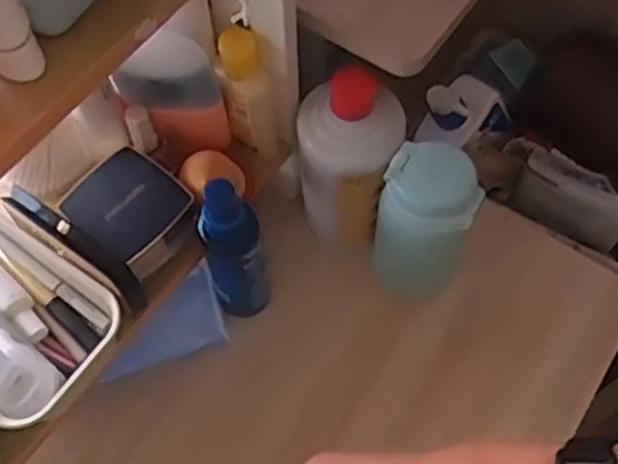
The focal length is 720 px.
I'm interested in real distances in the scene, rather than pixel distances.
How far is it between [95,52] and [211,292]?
10.64 inches

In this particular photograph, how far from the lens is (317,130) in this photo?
1.677 ft

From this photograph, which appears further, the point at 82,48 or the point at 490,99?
the point at 490,99

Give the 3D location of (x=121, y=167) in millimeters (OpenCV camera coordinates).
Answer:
(-128, -44, 499)

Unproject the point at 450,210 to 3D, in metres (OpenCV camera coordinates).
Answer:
(0.093, -0.014, 0.468)

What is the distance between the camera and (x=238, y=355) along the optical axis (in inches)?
22.74

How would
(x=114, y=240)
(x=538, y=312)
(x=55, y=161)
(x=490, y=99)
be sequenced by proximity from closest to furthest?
(x=114, y=240) < (x=55, y=161) < (x=538, y=312) < (x=490, y=99)

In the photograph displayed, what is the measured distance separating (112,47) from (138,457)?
34.1cm

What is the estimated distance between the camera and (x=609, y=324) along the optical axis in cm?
60.7

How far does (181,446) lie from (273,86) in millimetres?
279

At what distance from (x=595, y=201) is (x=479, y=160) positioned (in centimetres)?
11.1

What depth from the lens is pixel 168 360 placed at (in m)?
0.573

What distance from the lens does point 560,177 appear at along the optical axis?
2.140 ft

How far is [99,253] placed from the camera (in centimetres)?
47.3

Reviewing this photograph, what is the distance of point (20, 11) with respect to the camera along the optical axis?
0.291m

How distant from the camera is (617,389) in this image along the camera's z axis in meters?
1.125

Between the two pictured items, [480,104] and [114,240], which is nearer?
[114,240]

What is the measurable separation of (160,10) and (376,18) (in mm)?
187

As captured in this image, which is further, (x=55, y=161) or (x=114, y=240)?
(x=55, y=161)

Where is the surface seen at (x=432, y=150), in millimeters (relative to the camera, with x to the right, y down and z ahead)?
(83, -55, 483)

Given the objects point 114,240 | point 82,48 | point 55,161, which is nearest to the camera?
point 82,48

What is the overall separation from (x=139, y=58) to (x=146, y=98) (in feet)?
0.115

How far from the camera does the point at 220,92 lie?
20.19 inches
